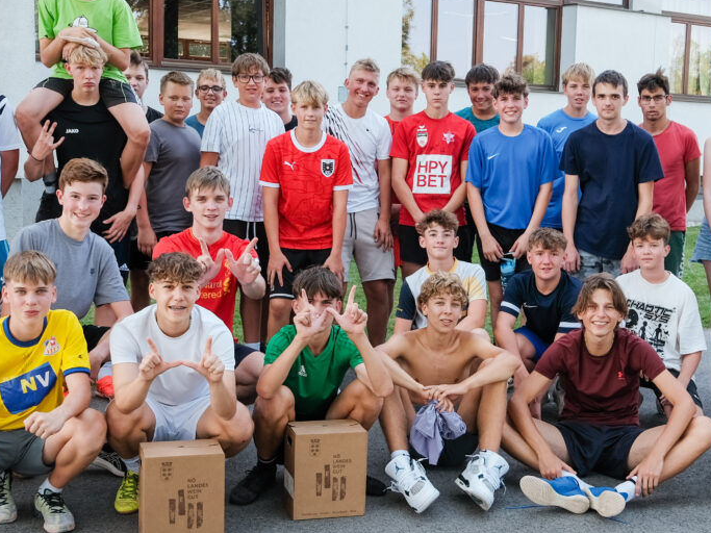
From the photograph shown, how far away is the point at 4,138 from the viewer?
5719mm

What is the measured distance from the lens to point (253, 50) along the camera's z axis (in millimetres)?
13299

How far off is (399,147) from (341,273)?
3.57 ft

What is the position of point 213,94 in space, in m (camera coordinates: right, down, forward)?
(-1.11, -1.36, 7.32)

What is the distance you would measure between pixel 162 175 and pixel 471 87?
2.40 metres

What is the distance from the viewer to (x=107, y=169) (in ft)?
19.9

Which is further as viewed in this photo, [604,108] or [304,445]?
[604,108]

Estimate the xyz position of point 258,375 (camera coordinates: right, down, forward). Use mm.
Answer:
(-508, 573, 4911)

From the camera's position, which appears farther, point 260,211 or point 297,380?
point 260,211

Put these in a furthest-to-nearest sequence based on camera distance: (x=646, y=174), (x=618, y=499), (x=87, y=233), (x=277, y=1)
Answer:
(x=277, y=1)
(x=646, y=174)
(x=87, y=233)
(x=618, y=499)

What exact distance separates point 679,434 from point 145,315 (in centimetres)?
268

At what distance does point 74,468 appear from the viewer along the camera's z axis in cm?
413

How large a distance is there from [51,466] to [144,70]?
3988mm

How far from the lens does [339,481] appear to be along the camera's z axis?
4.28 metres

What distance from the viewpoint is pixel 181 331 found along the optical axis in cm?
441

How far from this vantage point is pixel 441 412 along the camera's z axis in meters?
4.79

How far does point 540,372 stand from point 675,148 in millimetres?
2726

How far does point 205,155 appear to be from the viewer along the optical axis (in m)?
6.50

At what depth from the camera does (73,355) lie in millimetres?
4283

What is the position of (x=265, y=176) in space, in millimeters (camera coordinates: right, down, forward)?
(-576, -583, 6000)

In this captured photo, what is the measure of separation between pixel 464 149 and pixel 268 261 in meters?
1.68

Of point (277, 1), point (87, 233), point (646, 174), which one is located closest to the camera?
point (87, 233)

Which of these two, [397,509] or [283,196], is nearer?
[397,509]
